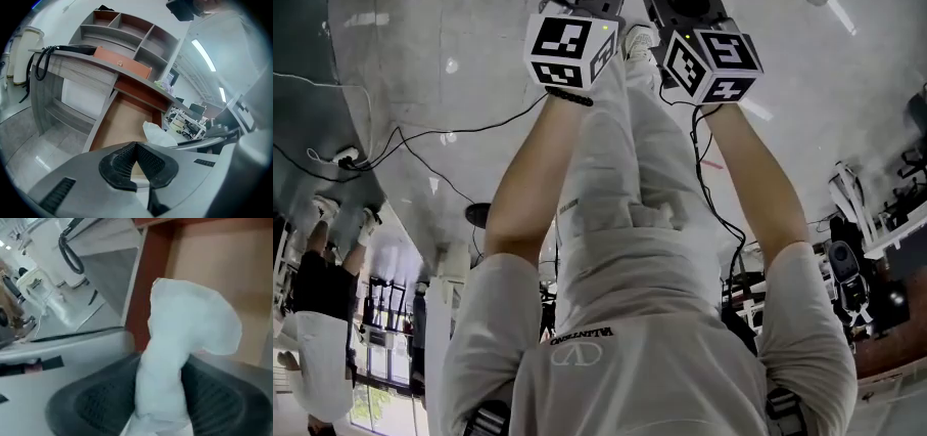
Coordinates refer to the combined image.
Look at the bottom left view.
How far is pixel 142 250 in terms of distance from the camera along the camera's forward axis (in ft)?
0.708

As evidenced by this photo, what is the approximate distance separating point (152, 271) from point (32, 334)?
66.53 inches

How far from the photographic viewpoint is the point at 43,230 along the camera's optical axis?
1322mm

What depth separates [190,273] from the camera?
214 mm

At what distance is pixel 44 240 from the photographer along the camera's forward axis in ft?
4.638

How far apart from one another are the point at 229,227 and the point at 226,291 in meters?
0.088

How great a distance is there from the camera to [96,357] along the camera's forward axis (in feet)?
0.403

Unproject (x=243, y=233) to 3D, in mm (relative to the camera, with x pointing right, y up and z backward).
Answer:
(132, 109, -146)

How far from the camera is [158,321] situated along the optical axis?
0.333ft

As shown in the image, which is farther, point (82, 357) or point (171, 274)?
point (171, 274)

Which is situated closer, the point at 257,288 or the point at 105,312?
the point at 257,288

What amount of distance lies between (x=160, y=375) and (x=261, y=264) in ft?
0.522

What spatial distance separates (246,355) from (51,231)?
1883 millimetres

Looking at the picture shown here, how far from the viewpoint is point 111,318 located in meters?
0.979

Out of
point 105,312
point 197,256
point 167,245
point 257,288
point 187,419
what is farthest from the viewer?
point 105,312

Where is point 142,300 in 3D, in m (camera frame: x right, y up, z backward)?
(0.009, 0.040, -0.247)

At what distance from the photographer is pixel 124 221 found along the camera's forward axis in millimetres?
221

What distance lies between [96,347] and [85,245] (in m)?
0.430

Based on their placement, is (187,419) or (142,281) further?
(142,281)

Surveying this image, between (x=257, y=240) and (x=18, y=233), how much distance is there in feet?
21.156

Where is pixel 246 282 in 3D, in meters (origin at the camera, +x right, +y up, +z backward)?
(0.125, 0.044, -0.152)

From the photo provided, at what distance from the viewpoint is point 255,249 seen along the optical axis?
137 mm

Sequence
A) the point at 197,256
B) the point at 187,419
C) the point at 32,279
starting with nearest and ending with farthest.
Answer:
the point at 187,419 → the point at 197,256 → the point at 32,279
